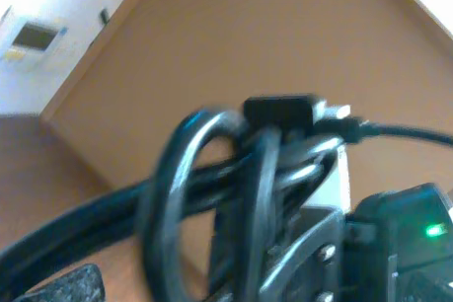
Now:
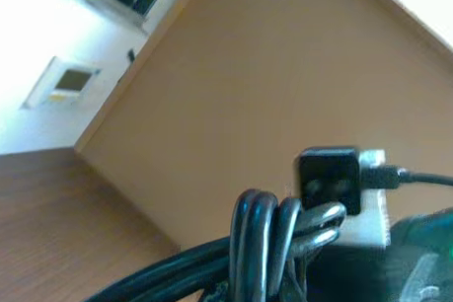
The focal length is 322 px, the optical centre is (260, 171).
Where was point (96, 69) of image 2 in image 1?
[62, 26]
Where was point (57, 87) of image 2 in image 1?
[15, 43]
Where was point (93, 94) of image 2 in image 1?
[60, 55]
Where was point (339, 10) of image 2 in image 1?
out of view
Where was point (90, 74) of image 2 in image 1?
[55, 31]
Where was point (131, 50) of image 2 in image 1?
[104, 11]
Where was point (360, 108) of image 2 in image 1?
[347, 86]
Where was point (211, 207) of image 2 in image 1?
hidden
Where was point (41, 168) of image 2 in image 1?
[0, 134]
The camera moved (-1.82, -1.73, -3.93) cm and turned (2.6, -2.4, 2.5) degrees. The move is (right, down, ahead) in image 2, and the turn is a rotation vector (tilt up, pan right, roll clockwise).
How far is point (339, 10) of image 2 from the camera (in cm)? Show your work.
Same point in image 1: out of view, so can't triangulate
Depth by eye ≈ 74.0 cm
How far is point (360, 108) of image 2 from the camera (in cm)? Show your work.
Same point in image 1: (347, 86)
Lens distortion: small
Without the rotation = (347, 86) rotated by (-2.6, 2.4, -2.5) degrees = (357, 97)
Disparity in y = 97 - 108 = -11 px
Pixels from centre = 97 - 171 = -74 px
Depth = (focal length * move down - pixels from centre * move ahead) / disparity = (322 * (-1.73) - (-74) * (-3.93)) / (-11) = (-557.06 - 290.82) / (-11) = -847.88 / (-11) = 77.1 cm
